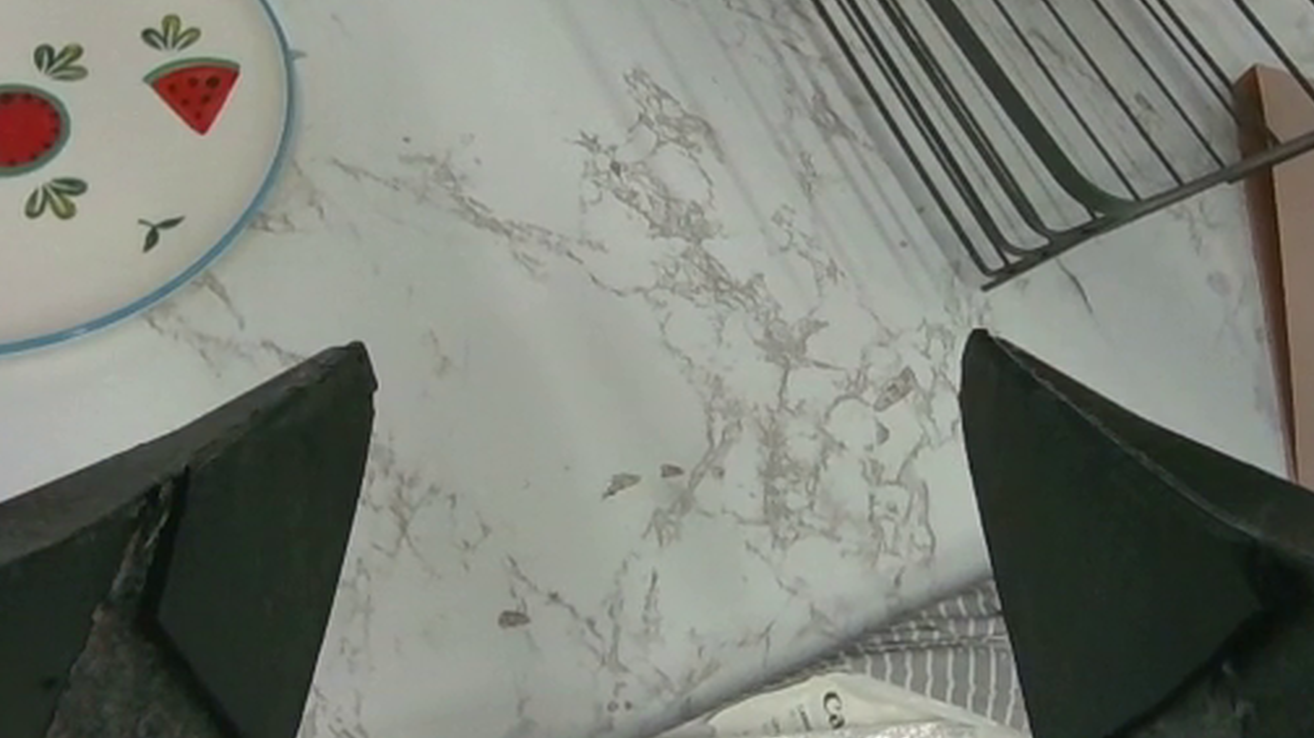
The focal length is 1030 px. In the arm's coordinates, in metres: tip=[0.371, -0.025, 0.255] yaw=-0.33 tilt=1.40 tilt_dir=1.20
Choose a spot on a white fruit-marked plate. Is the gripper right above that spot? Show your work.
White fruit-marked plate: at (61, 89)
Spot straight below the gripper: (533, 631)
Gap right in the picture ~ -0.198 m
Gap up in the picture ~ 0.191 m
Picture right, in the arm's axes = (cos(yaw), sin(yaw)) = (cos(-0.33), sin(-0.33)) = (0.946, -0.324)
Picture up, in the arm's axes = (-sin(yaw), cos(yaw)) = (0.324, 0.946)
Move = gap right * picture right + gap up * picture up = -0.198 * (0.946, -0.324) + 0.191 * (0.324, 0.946) = (-0.125, 0.245) m
Target = tip + move = (0.371, -0.025) + (-0.125, 0.245) = (0.246, 0.220) m
Length of the move = sqrt((-0.125)**2 + 0.245**2) = 0.275 m
Lined up (within 0.02 m)? 0.275 >= 0.02, so no
